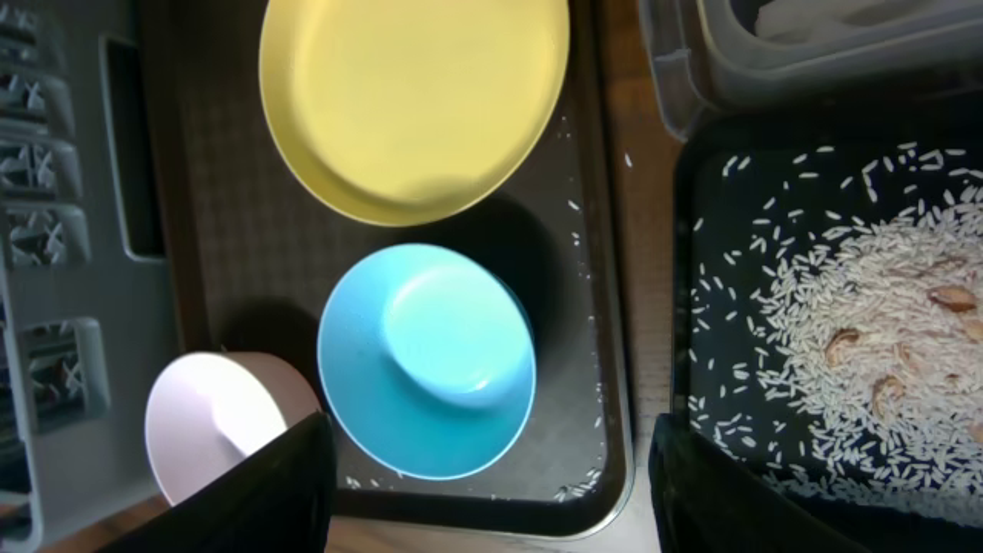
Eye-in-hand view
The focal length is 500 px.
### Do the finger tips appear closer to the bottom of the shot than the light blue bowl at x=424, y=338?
Yes.

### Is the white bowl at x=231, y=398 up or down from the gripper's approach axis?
To aim directly at the white bowl at x=231, y=398, the end effector must shift, in its own frame, down.

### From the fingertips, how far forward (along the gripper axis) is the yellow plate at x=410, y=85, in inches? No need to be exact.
Roughly 9 in ahead of the tips.

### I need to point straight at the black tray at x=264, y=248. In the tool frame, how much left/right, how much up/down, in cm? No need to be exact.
To center the black tray at x=264, y=248 on the tool axis, the gripper moves 15 cm left and 5 cm down.

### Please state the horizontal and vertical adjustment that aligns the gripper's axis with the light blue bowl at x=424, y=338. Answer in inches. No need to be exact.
It's 1 in left and 3 in down in the gripper's frame.

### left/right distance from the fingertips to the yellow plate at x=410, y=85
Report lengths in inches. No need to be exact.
Probably 2 in left.

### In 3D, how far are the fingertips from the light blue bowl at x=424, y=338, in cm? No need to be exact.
The light blue bowl at x=424, y=338 is 20 cm away.

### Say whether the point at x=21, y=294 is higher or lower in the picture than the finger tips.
The point at x=21, y=294 is higher in the picture.

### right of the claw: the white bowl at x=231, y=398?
No.

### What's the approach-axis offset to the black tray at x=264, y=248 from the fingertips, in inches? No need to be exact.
Estimated 9 in.

